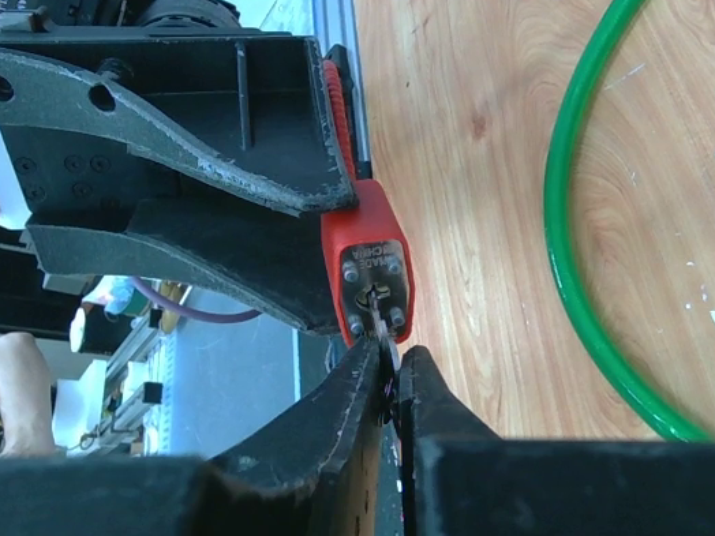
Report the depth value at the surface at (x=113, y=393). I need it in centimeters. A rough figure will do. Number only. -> 101
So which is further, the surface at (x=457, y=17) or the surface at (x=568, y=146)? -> surface at (x=457, y=17)
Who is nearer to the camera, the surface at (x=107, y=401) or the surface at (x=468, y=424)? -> surface at (x=468, y=424)
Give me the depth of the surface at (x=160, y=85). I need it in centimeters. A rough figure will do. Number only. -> 19
